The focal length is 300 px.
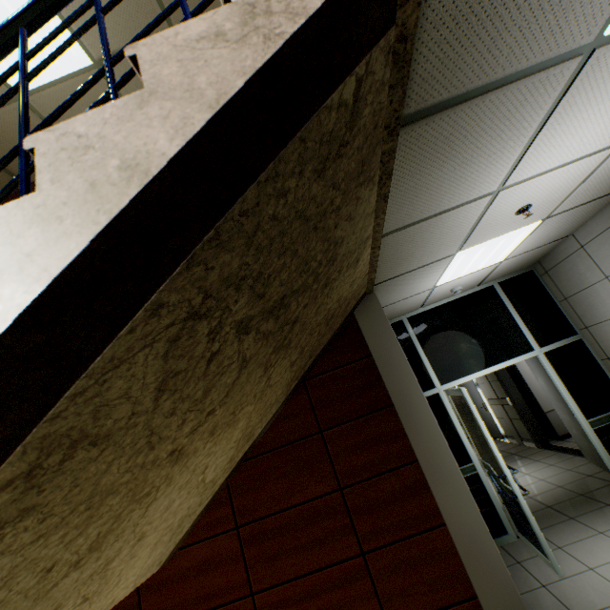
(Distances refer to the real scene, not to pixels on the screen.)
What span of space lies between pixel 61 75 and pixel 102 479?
4.72 metres

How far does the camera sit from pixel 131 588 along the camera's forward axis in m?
2.19

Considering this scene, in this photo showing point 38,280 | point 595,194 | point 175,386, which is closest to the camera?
point 38,280

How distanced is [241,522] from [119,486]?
79.6 inches

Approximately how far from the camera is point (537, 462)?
20.3 feet

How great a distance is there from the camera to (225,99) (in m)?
0.63

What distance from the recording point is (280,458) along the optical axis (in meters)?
2.89

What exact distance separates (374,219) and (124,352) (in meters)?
1.60

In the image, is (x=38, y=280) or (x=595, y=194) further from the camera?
(x=595, y=194)

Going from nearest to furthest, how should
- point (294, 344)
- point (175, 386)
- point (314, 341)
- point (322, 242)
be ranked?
point (175, 386), point (322, 242), point (294, 344), point (314, 341)

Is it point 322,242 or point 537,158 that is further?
point 537,158

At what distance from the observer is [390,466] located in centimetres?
273

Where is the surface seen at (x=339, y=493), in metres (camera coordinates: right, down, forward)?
(0.31, 1.68, 2.73)

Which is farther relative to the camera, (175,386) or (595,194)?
(595,194)

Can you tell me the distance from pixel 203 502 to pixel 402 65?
123 inches

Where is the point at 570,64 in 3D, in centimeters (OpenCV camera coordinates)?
(127, -115, 146)

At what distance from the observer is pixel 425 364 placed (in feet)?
15.8

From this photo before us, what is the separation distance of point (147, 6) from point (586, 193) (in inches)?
197

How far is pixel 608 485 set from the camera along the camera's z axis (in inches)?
173

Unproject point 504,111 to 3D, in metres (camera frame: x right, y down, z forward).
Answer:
(1.04, -1.01, 1.59)

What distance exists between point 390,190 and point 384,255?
900 mm

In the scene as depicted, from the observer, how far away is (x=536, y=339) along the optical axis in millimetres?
4715

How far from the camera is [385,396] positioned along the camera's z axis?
293cm
